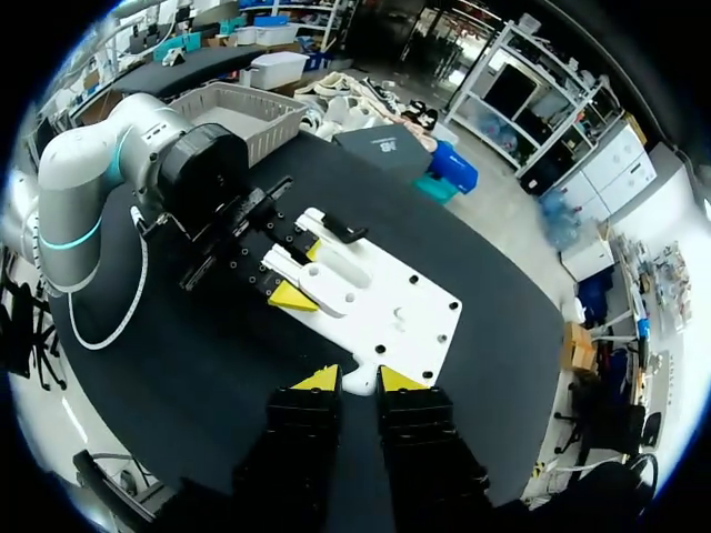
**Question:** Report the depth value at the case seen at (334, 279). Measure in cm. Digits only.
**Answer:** 17.4

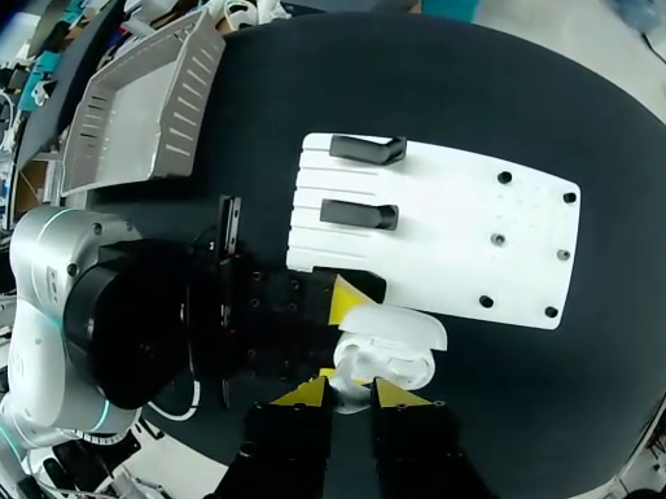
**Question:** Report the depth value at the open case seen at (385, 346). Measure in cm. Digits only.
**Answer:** 11.7

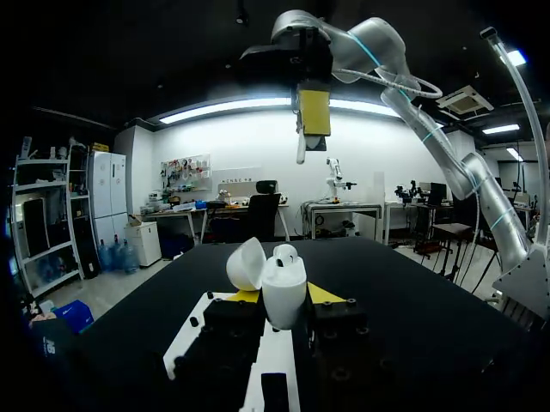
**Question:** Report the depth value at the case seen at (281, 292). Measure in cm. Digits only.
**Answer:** 9.9

